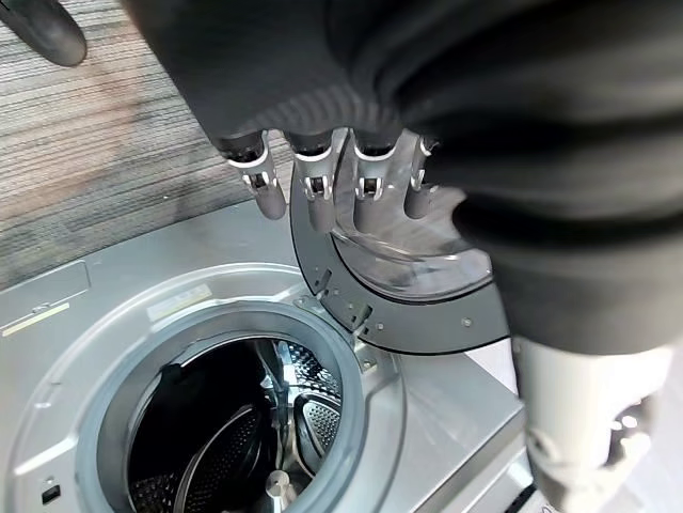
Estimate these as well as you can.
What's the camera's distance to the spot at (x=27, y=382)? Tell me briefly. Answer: It's about 40.1 cm away.
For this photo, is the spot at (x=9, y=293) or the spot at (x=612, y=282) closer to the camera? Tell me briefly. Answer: The spot at (x=612, y=282) is closest.
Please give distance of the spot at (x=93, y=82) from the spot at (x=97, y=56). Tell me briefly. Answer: Just about 3.3 cm.
